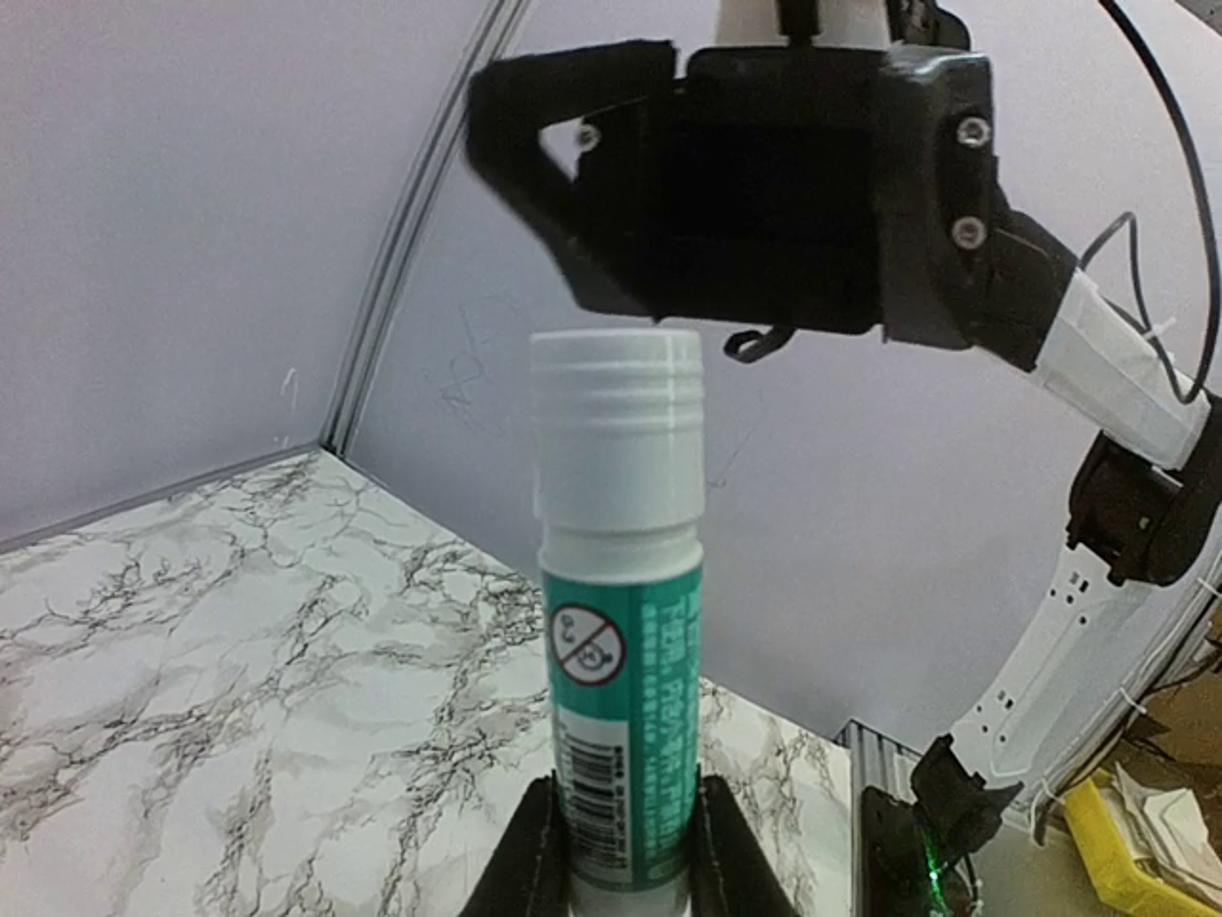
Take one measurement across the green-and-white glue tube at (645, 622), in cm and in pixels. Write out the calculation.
True size ≈ 1.8 cm
Edge pixels: (545, 626), (700, 621)
Size in pixels = √((700 - 545)² + (626 - 621)²) = 155 px
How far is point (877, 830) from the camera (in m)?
0.51
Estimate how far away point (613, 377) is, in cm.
6.4
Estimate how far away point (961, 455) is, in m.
0.59
